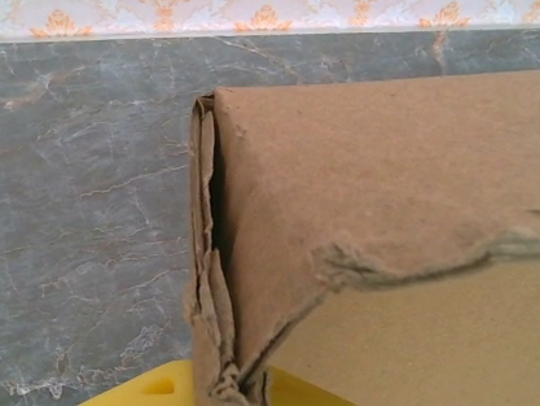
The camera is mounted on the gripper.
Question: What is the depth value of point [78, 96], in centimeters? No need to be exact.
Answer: 29 cm.

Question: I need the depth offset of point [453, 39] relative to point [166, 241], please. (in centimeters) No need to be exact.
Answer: 13 cm.

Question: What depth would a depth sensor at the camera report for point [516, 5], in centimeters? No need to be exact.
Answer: 41 cm.

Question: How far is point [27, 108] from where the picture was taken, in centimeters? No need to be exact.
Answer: 28 cm.

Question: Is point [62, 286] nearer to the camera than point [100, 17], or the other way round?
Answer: Point [62, 286].

